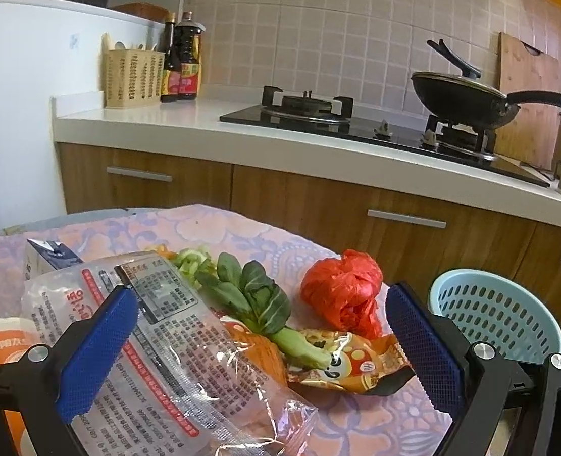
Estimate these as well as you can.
1. I want to know how far the floral cloth located at x=363, y=437 is from the camera.
a) 3.8 centimeters
b) 6.3 centimeters
c) 17.4 centimeters
d) 10.5 centimeters
c
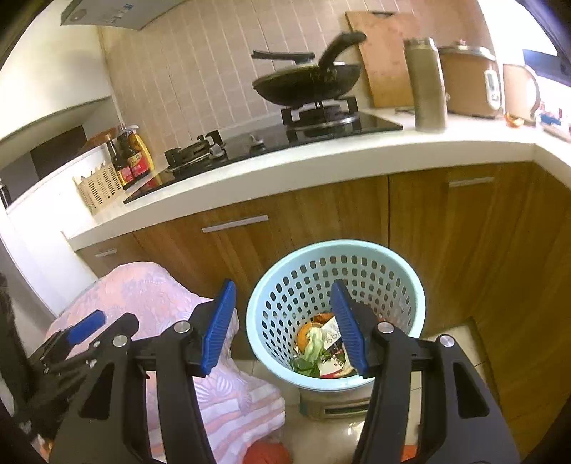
2. I want to know how far the trash located at x=321, y=349 is from the camera.
a) 56.2 centimeters
b) 37.5 centimeters
b
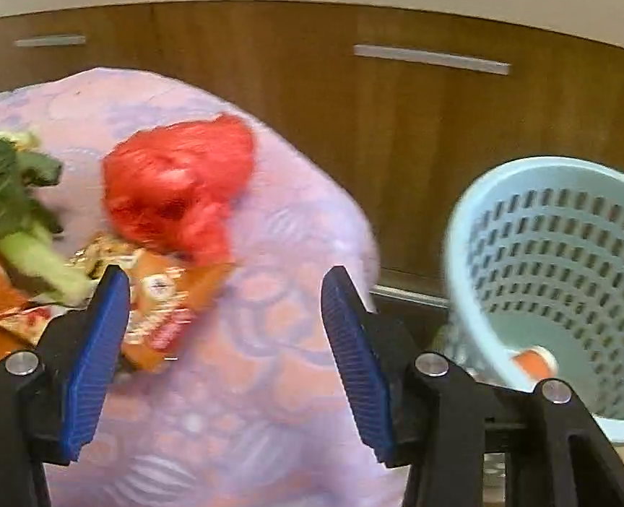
3. I want to know how far the light blue basket located at x=592, y=251 is from the camera.
a) 19.6 centimeters
b) 40.3 centimeters
b
